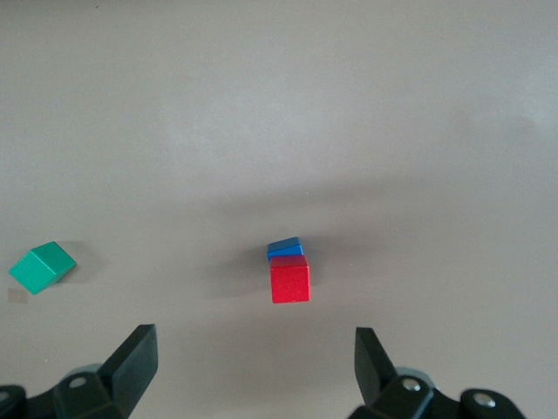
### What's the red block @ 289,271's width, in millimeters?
About 49 mm, judging by the image.

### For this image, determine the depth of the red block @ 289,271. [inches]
It's 17 in away.

